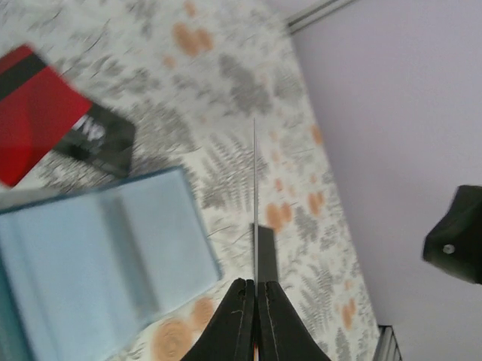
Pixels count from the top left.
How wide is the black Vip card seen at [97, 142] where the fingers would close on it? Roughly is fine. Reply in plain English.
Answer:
The breadth of the black Vip card seen at [97, 142] is about 46 mm.
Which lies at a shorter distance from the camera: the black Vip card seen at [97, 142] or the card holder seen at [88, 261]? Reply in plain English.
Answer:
In this photo, of the black Vip card seen at [97, 142] and the card holder seen at [88, 261], the one closer to the camera is the card holder.
